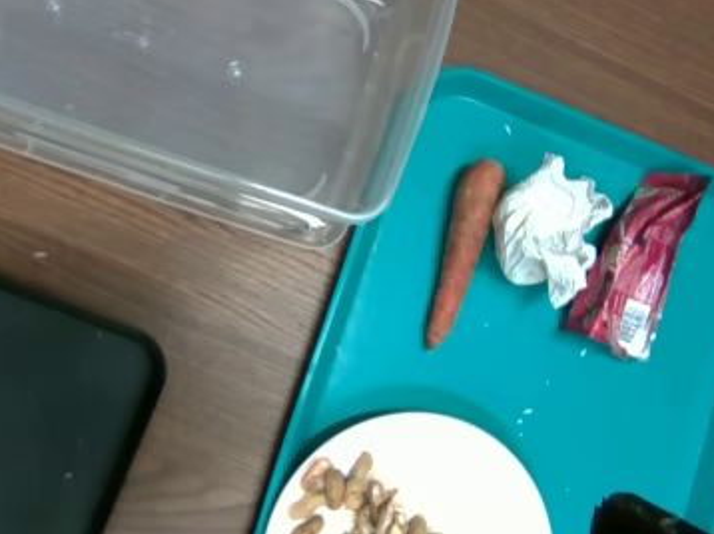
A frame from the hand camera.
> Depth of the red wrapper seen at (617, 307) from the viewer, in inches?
17 in
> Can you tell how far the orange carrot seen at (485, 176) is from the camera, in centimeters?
41 cm
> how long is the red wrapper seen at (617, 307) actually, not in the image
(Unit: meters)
0.12 m
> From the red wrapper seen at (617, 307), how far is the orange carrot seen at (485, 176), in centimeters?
12 cm
